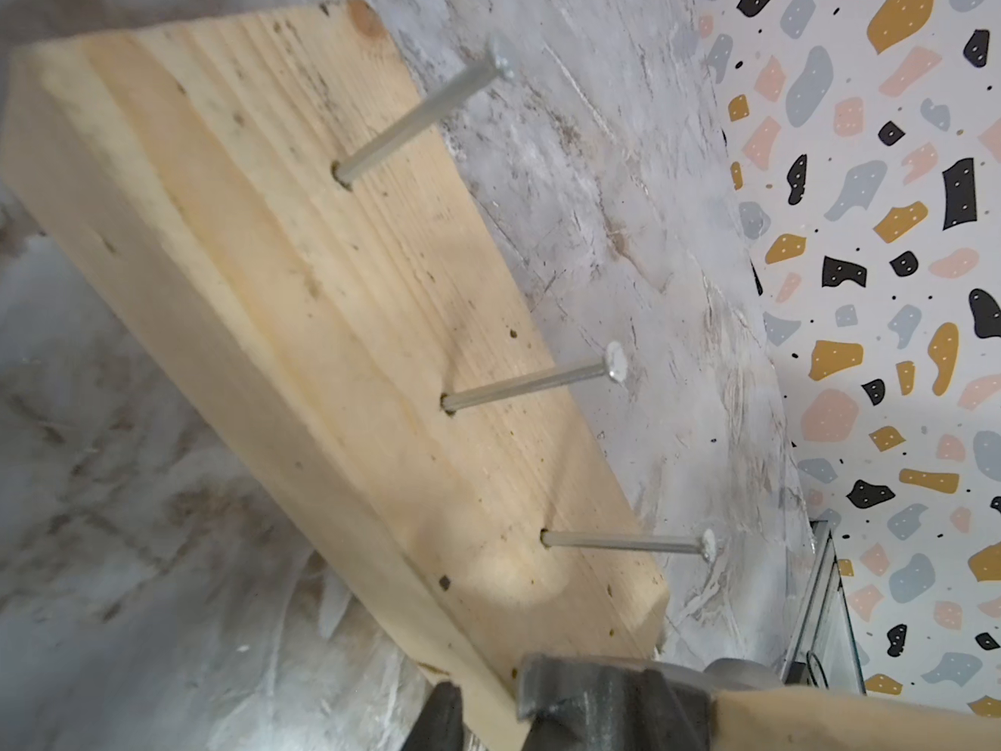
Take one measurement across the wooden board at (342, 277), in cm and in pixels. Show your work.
Actual span: about 19.7 cm
Edge pixels: (133, 31), (654, 646)
Span in pixels = sqrt((654 - 133)^2 + (646 - 31)^2) = 806 px
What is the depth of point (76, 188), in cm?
8.5
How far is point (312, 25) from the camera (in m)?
0.11
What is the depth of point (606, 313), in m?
0.27
